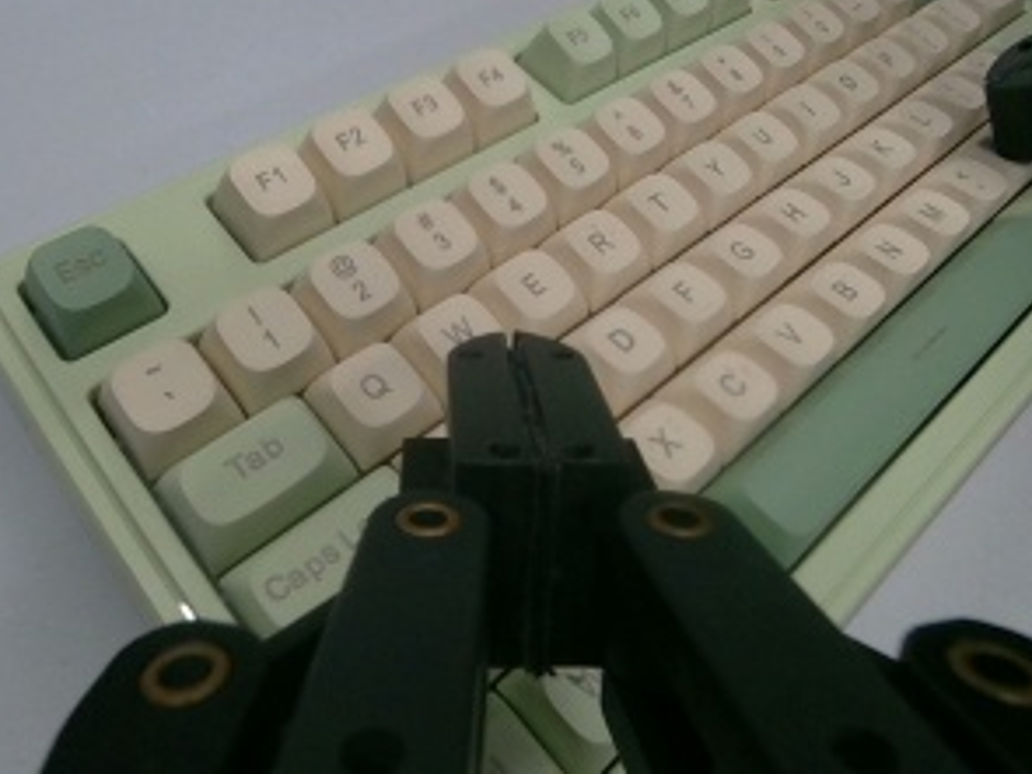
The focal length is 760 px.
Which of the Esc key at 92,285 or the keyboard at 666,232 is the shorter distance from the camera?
the Esc key
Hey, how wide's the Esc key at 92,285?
1.9 cm
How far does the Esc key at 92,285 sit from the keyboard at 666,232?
11.0 cm
